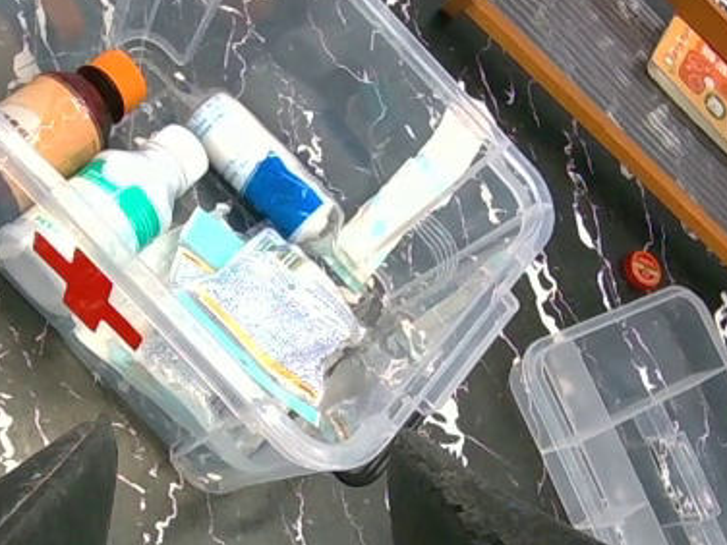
> i need the depth for point (708, 256)
(A) 127 mm
(B) 567 mm
(C) 269 mm
B
> Report the depth value at point (536, 101).
(A) 537 mm
(B) 815 mm
A
> Can you tell if point (31, 87) is closer to the camera than point (698, 279)?
(A) No
(B) Yes
B
> What distance separates point (279, 223) from the camera?
(A) 3865 mm
(B) 1777 mm
(C) 817 mm
(D) 376 mm
D
> Let me check the distance from point (536, 101) to point (379, 372).
(A) 160 mm
(B) 302 mm
B
> Depth of point (379, 372) from the viewer?
(A) 163 mm
(B) 544 mm
(C) 298 mm
(D) 993 mm
C
> Report the depth value at point (130, 470).
(A) 319 mm
(B) 1059 mm
(C) 175 mm
(D) 582 mm
A
> What is the direct line distance between point (31, 87) and point (130, 470)?
(A) 172 mm
(B) 102 mm
A
